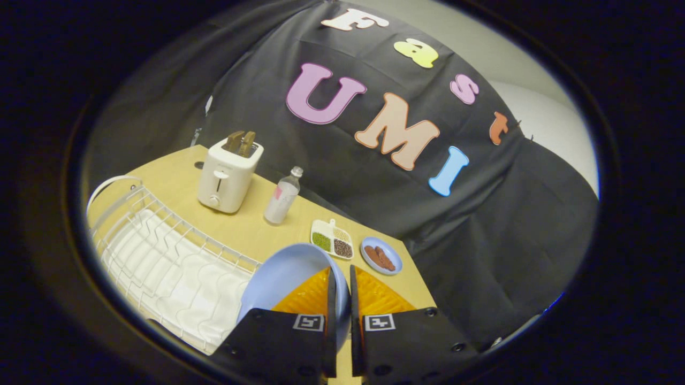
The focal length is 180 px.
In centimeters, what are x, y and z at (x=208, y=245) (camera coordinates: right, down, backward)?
(-28.8, 11.2, -27.4)

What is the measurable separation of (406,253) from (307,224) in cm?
47.7

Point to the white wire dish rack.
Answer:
(160, 251)

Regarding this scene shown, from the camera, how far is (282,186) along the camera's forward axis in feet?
1.356

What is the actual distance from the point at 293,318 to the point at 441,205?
0.975 meters

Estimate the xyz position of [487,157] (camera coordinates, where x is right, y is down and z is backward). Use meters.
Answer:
(0.864, -0.292, -0.772)

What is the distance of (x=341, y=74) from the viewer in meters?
0.560

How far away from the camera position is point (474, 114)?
2.149 feet

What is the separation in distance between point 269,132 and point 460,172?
99.0cm

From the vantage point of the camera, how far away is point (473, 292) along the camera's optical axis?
654mm

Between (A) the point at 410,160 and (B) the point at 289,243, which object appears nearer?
(B) the point at 289,243

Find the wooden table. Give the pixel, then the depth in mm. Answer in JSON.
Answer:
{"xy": [241, 230], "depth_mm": 381}

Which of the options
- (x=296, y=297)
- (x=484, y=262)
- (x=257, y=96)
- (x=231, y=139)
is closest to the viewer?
(x=296, y=297)

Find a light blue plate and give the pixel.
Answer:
[280,277]

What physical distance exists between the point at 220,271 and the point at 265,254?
0.434ft

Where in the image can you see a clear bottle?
[281, 196]

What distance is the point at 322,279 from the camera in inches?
4.76

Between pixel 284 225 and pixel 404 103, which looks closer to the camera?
pixel 284 225

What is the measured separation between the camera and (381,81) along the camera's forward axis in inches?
22.99

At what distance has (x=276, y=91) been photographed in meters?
0.569

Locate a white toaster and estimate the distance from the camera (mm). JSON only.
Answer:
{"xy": [228, 176], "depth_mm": 327}

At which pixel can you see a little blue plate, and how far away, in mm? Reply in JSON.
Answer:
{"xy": [381, 255], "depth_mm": 596}

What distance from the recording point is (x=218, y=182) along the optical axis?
1.060ft
